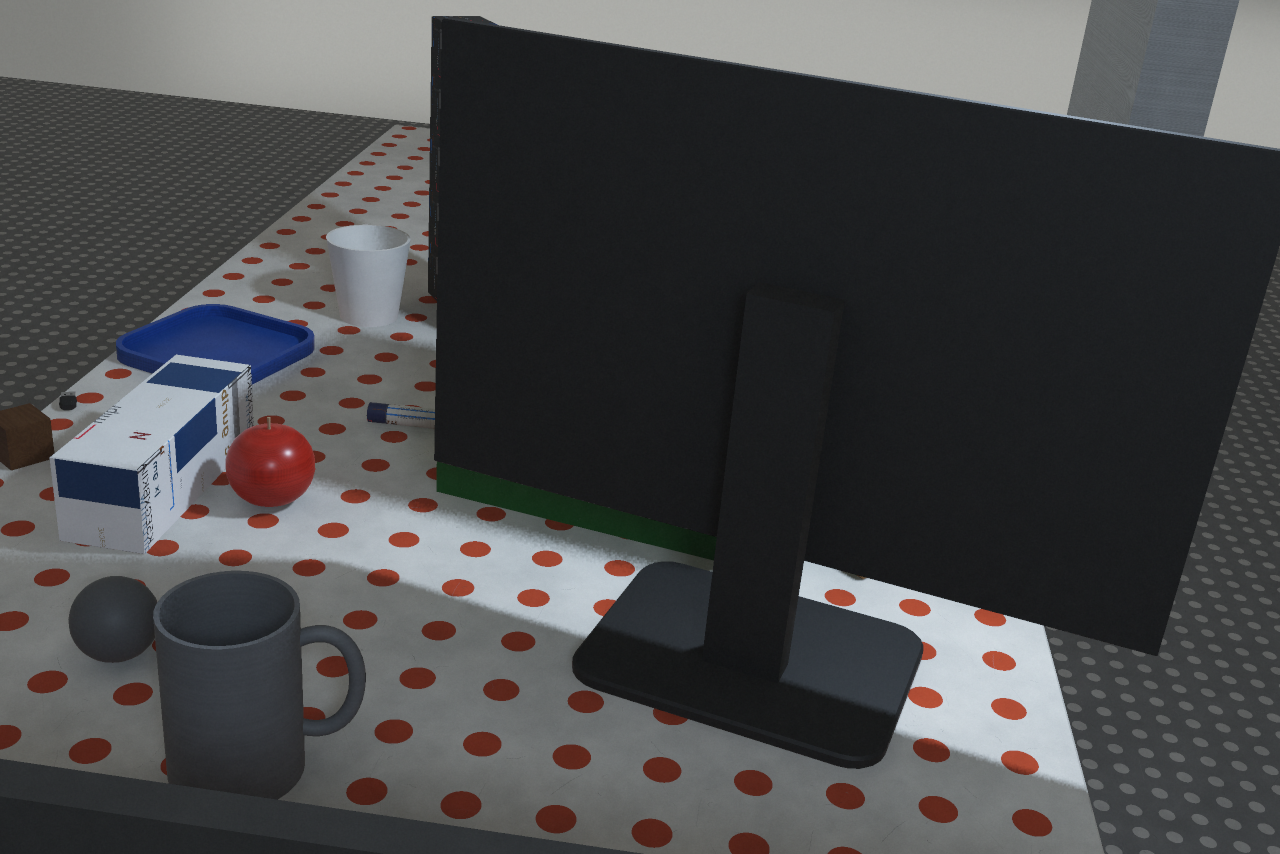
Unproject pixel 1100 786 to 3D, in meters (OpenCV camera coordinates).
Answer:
(0.735, 0.574, 2.180)

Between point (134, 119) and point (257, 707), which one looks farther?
point (134, 119)

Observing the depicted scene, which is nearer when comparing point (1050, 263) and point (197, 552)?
point (1050, 263)

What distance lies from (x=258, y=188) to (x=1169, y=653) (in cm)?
336.1

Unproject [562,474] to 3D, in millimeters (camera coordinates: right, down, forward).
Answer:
(-55, 33, 961)

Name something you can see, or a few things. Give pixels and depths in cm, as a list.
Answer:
- tray (217, 340): 138.7 cm
- box (150, 454): 101.6 cm

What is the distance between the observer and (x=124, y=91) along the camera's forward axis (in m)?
5.732

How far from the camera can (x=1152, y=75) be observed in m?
3.231

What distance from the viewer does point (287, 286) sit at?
60.88 inches

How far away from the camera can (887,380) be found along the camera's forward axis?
33.16 inches

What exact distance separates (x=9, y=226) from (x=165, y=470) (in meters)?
3.506

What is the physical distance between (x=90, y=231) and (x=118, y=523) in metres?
3.441

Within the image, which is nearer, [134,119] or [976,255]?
[976,255]

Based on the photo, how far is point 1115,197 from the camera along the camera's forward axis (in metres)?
0.751

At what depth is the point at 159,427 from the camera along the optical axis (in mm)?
1056

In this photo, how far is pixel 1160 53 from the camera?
3.208 metres

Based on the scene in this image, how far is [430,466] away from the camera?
118.7 centimetres

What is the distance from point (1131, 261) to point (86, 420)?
0.893 meters
